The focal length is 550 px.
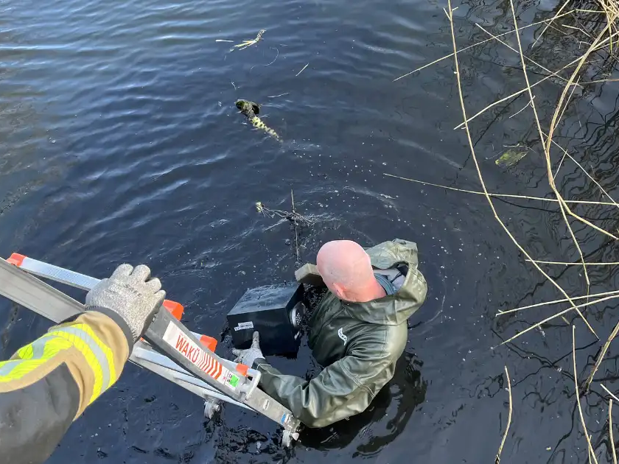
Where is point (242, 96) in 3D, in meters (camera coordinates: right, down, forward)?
(-0.89, -1.79, 7.42)

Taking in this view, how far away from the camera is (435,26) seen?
802 cm

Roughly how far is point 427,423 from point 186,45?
694cm

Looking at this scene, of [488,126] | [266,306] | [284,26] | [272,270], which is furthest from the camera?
[284,26]

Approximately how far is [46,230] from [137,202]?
94cm

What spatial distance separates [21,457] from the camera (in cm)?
197

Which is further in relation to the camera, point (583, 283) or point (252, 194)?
point (252, 194)

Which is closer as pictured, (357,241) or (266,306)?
(266,306)

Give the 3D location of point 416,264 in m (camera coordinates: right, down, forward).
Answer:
(0.83, 0.25, 4.22)

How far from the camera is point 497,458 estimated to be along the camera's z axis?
3701 millimetres

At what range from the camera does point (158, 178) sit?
20.9 ft

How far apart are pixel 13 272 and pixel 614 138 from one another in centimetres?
595

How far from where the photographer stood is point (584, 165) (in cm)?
568

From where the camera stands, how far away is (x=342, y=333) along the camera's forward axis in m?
4.07

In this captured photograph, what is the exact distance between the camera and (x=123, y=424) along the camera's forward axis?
422cm

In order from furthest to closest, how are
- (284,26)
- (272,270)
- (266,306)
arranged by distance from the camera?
(284,26) > (272,270) > (266,306)

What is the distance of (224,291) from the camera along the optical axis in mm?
5089

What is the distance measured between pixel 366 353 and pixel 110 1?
922 cm

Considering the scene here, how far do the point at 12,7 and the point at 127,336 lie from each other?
10.6 meters

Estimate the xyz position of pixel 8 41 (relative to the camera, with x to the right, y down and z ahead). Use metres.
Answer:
(-4.98, -3.16, 9.55)

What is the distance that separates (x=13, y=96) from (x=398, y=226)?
6.05m

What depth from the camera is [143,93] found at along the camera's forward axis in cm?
783

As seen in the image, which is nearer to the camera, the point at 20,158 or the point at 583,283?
the point at 583,283
